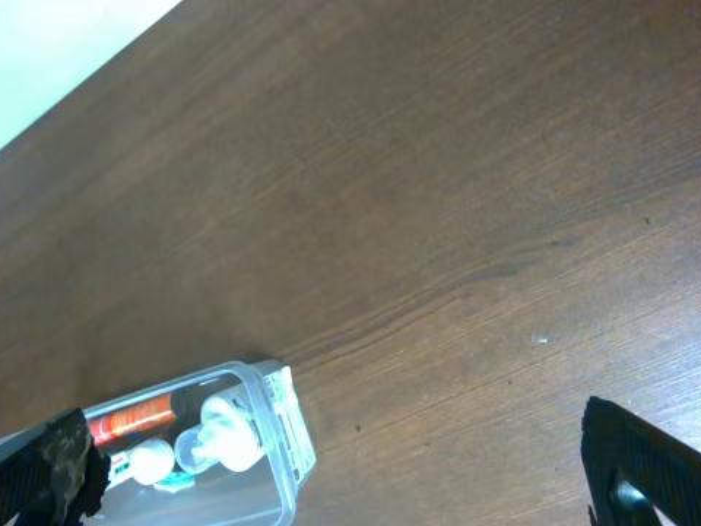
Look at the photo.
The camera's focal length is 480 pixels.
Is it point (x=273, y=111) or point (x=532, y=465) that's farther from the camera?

Point (x=273, y=111).

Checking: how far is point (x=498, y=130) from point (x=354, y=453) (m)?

0.317 m.

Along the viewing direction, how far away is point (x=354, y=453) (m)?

0.439 m.

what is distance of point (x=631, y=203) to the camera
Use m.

0.393 m.

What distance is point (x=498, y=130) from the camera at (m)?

0.420 m.

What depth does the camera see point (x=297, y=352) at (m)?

0.456 m.

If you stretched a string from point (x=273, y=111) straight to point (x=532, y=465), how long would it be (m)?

0.399 m.

